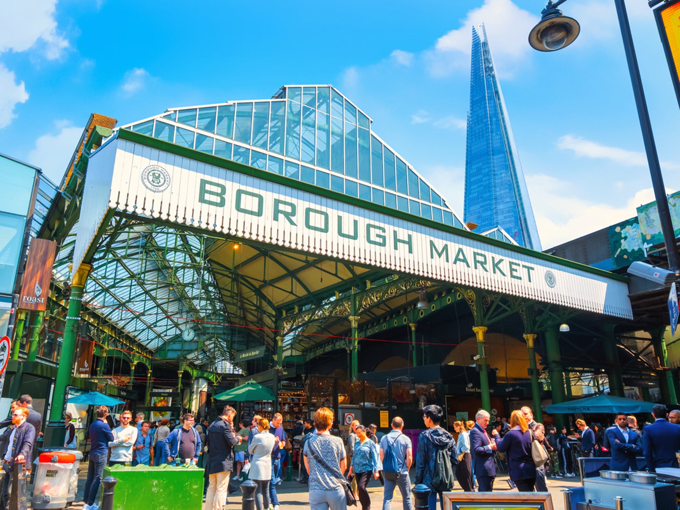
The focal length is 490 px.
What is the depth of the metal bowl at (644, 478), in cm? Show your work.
Opposite edges: (628, 476), (656, 478)
Physical size ≈ 26.6 cm
Size in the image = √((656 - 628)² + (478 - 476)²) = 28 px
Depth = focal length · physical size / size in the image = 490 · 26.6 / 28 = 465.5 cm
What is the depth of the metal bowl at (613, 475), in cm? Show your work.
Opposite edges: (599, 473), (628, 476)
Physical size ≈ 27.9 cm
Size in the image = √((628 - 599)² + (476 - 473)²) = 29 px
Depth = focal length · physical size / size in the image = 490 · 27.9 / 29 = 471.4 cm
